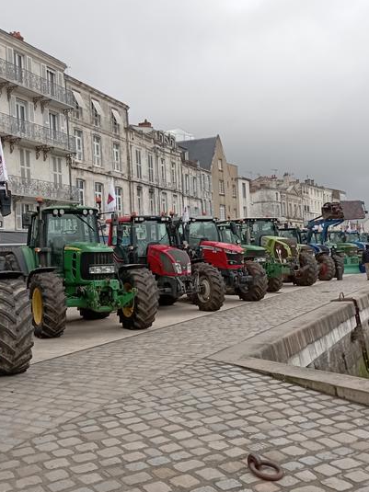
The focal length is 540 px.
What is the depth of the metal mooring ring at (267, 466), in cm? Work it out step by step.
Edges: (246, 459), (284, 475)
Physical size ~ 26.7 cm
Size in the image = sqrt((284 - 246)**2 + (475 - 459)**2) = 41 px
Distance = focal length * physical size / size in the image = 540 * 26.7 / 41 = 351.7 cm
